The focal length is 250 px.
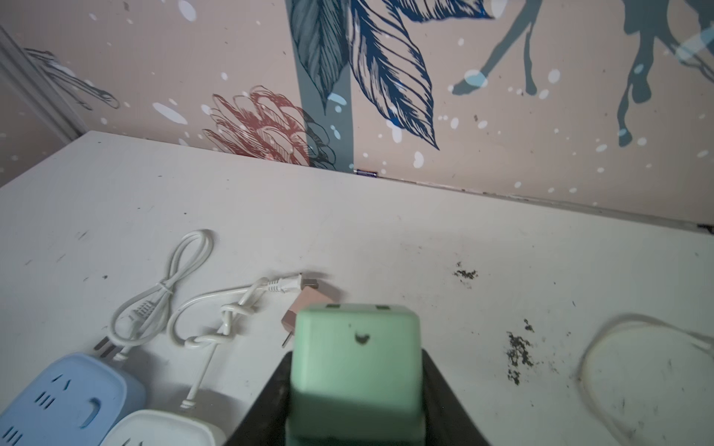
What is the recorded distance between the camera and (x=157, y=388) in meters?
0.244

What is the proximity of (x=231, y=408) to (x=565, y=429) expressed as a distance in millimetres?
303

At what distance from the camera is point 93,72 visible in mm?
458

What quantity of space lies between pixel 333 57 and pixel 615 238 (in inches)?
17.90

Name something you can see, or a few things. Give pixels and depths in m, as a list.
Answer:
- mint-green plug adapter (355, 367): 0.074 m

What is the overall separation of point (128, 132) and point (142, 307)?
0.453 metres

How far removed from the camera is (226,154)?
47.6 cm

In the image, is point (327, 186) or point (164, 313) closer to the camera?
point (164, 313)

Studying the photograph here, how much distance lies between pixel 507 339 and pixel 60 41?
0.800m

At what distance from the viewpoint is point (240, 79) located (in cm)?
40.4

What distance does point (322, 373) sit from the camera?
73 mm

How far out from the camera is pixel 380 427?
0.237 feet

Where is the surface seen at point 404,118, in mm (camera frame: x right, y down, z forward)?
(75, -144, 383)

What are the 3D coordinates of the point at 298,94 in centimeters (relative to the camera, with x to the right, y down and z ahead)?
(-9.2, -18.5, 40.0)

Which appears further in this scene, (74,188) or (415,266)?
(74,188)

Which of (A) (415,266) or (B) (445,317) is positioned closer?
(B) (445,317)

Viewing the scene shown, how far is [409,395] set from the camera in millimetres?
73

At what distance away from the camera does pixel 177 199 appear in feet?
1.335
